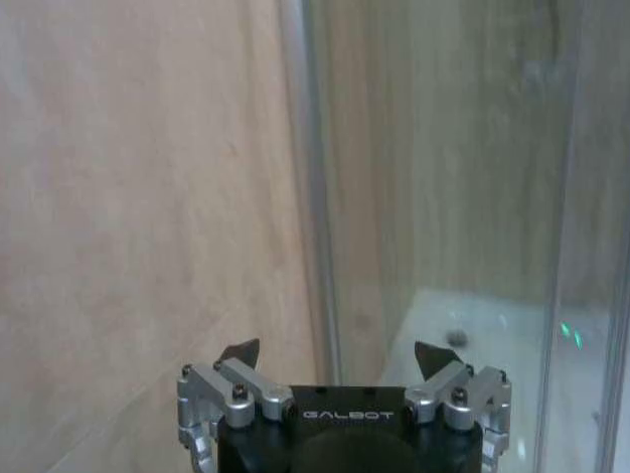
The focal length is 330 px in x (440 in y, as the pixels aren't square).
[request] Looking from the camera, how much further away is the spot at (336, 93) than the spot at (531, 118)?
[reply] The gap is 12.7 cm.
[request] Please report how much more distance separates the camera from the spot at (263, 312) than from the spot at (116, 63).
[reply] It's 20.6 cm farther away.
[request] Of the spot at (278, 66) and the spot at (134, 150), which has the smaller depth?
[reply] It looks like the spot at (134, 150) is nearer.
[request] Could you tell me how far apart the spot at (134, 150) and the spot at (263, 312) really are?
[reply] Around 26.7 cm, point to point.
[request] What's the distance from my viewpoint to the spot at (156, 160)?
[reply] It's 36.7 cm away.
